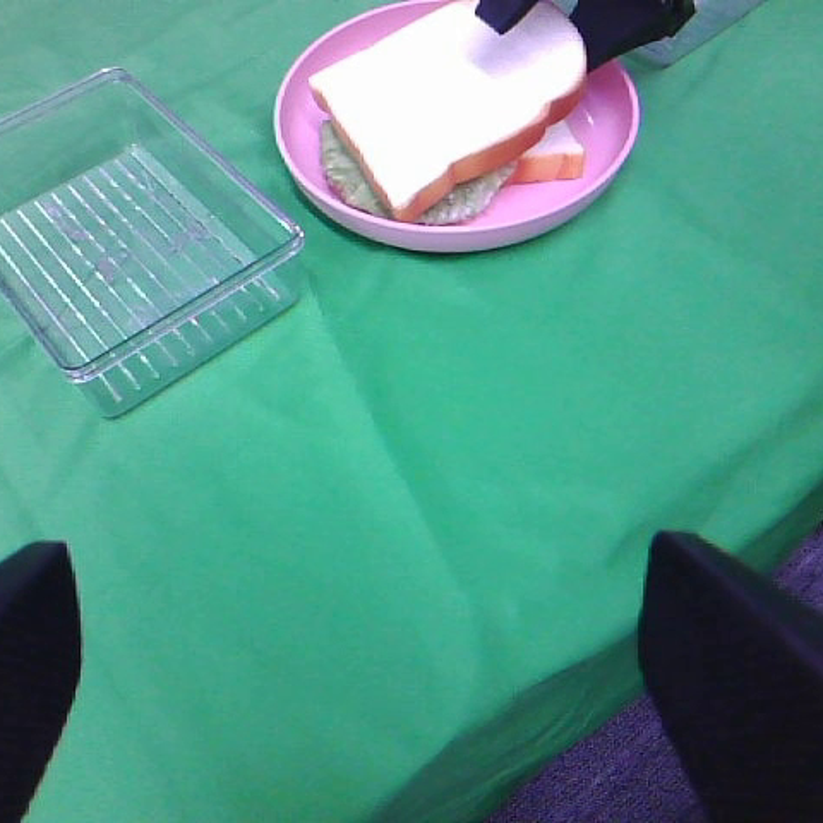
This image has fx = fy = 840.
Input: How far is the top bread slice at (450, 98) in front of your fingers, counting only the direction they point? Answer in a sentence.
Output: It's 37.7 centimeters.
Input: Does reaching the top bread slice at (450, 98) mean moving the hand left or right? Tell me briefly.
Output: Right, I think.
Input: how far is the top bread slice at (450, 98) off the gripper line vertically in the hand cam
Tell me briefly.
Output: Target offset 4.9 centimeters up.
